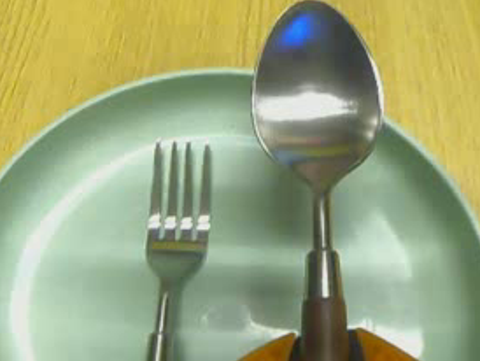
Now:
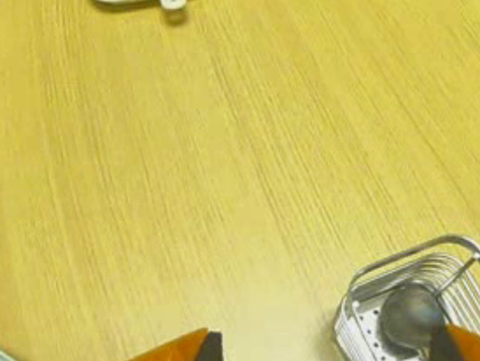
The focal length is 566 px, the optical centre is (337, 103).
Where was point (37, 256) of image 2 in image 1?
[425, 31]
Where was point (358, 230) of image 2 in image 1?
out of view
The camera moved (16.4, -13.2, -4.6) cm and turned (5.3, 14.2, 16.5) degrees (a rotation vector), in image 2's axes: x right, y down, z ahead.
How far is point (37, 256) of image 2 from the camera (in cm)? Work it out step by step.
Match in image 1: (425, 31)
Lens distortion: too large to triangulate
Depth ≈ 32.3 cm
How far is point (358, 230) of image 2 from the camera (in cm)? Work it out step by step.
Match in image 1: out of view, so can't triangulate
Depth ≈ 36.5 cm
